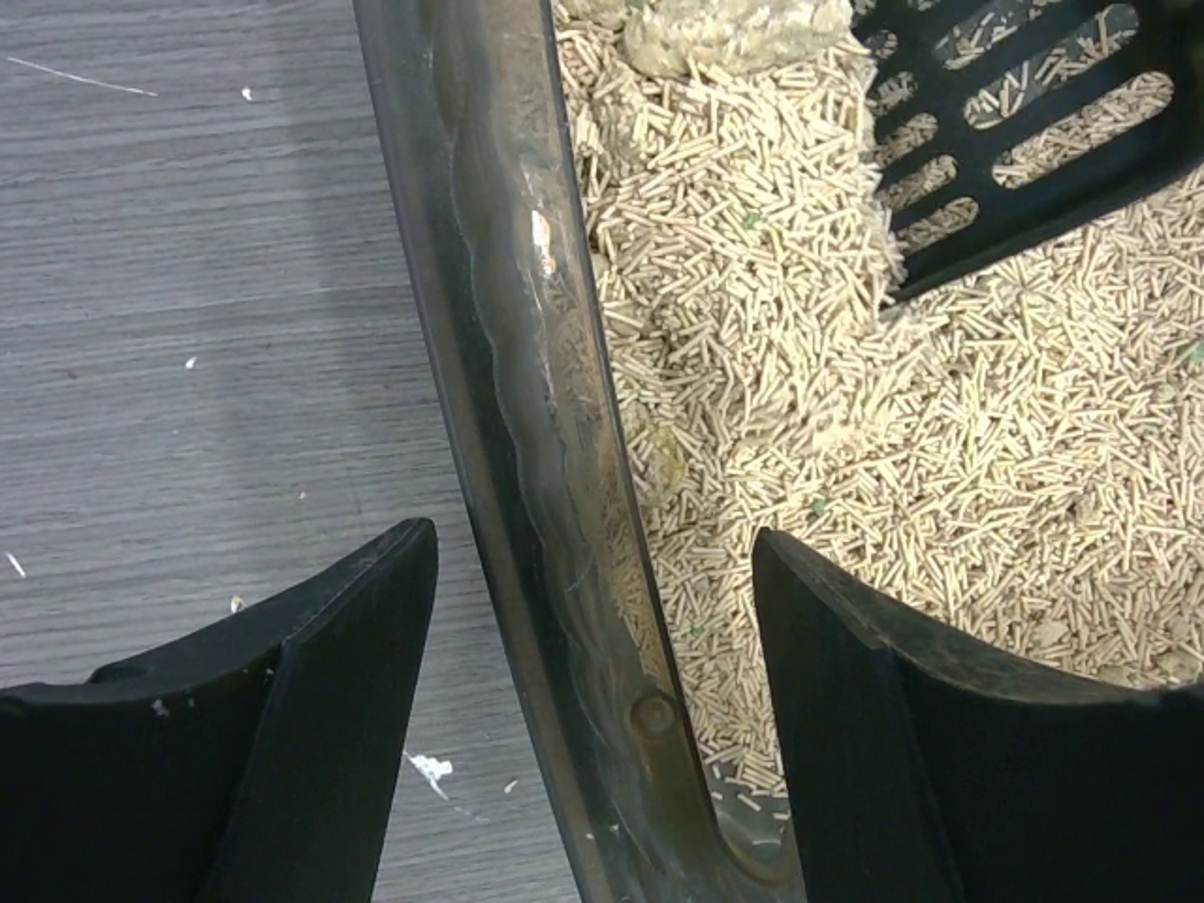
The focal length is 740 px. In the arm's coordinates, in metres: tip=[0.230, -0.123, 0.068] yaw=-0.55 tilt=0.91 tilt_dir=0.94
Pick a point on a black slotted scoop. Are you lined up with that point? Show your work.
Black slotted scoop: at (922, 36)
Spot straight below the gripper: (591, 538)
Error right in the picture ≈ 0.080 m
Error up in the picture ≈ 0.118 m
Picture right, in the arm's axes = (cos(yaw), sin(yaw)) = (cos(-0.55), sin(-0.55)) = (0.853, -0.523)
Picture up, in the arm's axes = (-sin(yaw), cos(yaw)) = (0.523, 0.853)
Move = error right × picture right + error up × picture up = 0.080 × (0.853, -0.523) + 0.118 × (0.523, 0.853) = (0.130, 0.059) m
Target = tip + move = (0.230, -0.123) + (0.130, 0.059) = (0.360, -0.064) m
Length of the move = √(0.130² + 0.059²) = 0.143 m
Lined up (within 0.02 m)? 0.143 ≥ 0.02, so no
